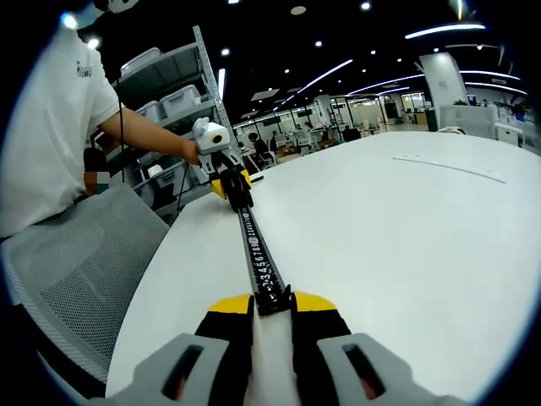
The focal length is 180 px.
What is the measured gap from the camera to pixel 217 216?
1.225 ft

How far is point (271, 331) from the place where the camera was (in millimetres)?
103

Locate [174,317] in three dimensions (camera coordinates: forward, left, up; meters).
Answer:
(0.131, 0.097, -0.106)

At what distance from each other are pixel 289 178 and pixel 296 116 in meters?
5.952

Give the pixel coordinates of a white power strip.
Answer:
(450, 168)

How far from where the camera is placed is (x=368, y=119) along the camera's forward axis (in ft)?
15.814

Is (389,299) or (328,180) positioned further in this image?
(328,180)

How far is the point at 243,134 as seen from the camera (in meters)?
5.454

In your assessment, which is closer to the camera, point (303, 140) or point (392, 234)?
point (392, 234)

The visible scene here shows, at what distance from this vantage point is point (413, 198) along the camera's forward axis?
18.3 cm

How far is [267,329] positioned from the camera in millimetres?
105

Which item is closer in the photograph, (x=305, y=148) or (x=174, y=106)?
(x=174, y=106)

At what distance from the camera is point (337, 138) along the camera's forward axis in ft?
15.796

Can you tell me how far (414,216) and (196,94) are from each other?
1.478 m

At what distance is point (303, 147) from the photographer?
17.113 ft

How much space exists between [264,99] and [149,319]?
6378 mm

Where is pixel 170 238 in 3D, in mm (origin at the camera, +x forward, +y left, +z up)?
(340, 224, -66)

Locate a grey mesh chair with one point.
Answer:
(67, 270)

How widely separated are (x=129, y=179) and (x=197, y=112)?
70.01 inches
